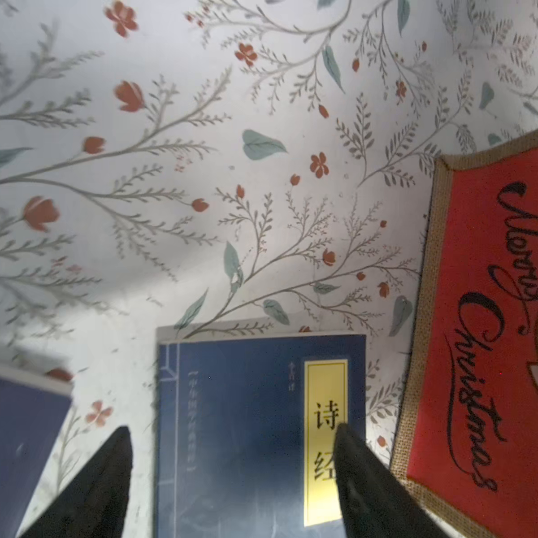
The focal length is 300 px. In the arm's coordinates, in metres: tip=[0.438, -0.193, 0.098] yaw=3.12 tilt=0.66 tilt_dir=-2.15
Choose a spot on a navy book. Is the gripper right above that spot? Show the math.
Navy book: pixel (256, 398)
Spot straight below the gripper: (180, 380)
Offset right in the image ~ 0.044 m
Offset up in the image ~ -0.014 m
Image right, in the arm's axes = (cos(yaw), sin(yaw)) = (cos(3.12), sin(3.12)) = (-1.000, 0.022)
Image up, in the arm's axes = (-sin(yaw), cos(yaw)) = (-0.022, -1.000)
Move = offset right * image right + offset up * image up = 0.044 * (-1.000, 0.022) + (-0.014) * (-0.022, -1.000) = (-0.044, 0.015) m
Target = tip + move = (0.438, -0.193) + (-0.044, 0.015) = (0.394, -0.178) m
Distance to move = sqrt((-0.044)**2 + 0.015**2) = 0.046 m
Lined up (within 0.02 m)? 0.046 >= 0.02, so no
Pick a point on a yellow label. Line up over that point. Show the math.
Yellow label: pixel (325, 406)
Spot straight below the gripper: (180, 380)
Offset right in the image ~ 0.093 m
Offset up in the image ~ -0.024 m
Image right, in the arm's axes = (cos(yaw), sin(yaw)) = (cos(3.12), sin(3.12)) = (-1.000, 0.022)
Image up, in the arm's axes = (-sin(yaw), cos(yaw)) = (-0.022, -1.000)
Move = offset right * image right + offset up * image up = 0.093 * (-1.000, 0.022) + (-0.024) * (-0.022, -1.000) = (-0.092, 0.026) m
Target = tip + move = (0.438, -0.193) + (-0.092, 0.026) = (0.346, -0.167) m
Distance to move = sqrt((-0.092)**2 + 0.026**2) = 0.096 m
Already lined up (within 0.02 m)? 0.096 >= 0.02, so no
